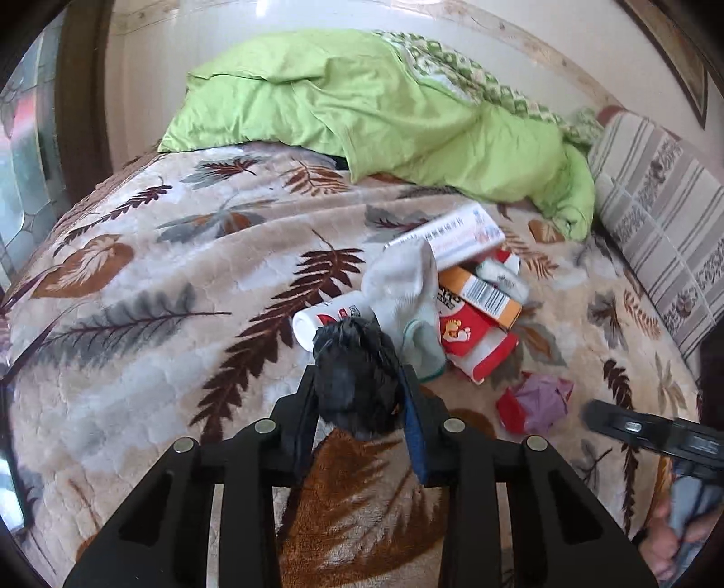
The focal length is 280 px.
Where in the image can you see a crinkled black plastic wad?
(358,371)

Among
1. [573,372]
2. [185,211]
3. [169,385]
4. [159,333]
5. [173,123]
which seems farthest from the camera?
[173,123]

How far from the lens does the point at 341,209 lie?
334 mm

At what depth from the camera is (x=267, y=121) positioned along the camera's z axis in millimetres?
406

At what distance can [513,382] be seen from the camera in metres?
0.206

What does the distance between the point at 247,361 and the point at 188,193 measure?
12.78 inches

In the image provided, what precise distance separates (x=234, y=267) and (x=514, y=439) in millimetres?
271

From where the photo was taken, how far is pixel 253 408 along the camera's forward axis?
0.153 m

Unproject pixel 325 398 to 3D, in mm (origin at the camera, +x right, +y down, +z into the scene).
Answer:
(-13, 37, 102)

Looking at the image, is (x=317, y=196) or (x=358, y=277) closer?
(x=358, y=277)

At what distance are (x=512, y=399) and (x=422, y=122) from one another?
0.489m

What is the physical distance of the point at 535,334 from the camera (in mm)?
256

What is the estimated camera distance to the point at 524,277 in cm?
32.8

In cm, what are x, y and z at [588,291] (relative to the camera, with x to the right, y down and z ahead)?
(36.0, -1.6, 33.0)

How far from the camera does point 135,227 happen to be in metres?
0.263

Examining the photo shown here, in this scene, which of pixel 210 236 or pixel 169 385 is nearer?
pixel 169 385

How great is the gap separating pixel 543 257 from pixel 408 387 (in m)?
0.420

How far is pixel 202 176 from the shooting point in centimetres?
38.2
